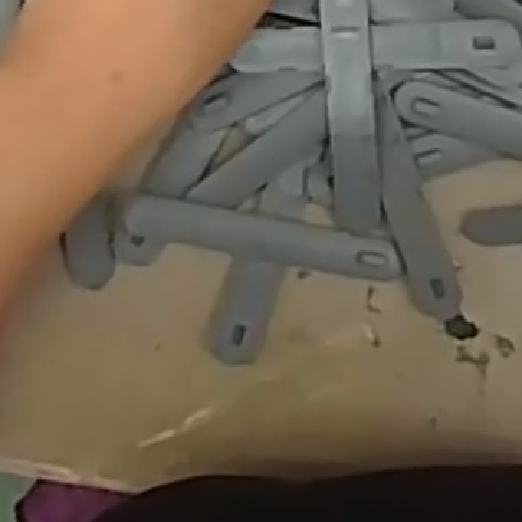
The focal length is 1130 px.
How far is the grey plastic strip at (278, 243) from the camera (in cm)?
38.4
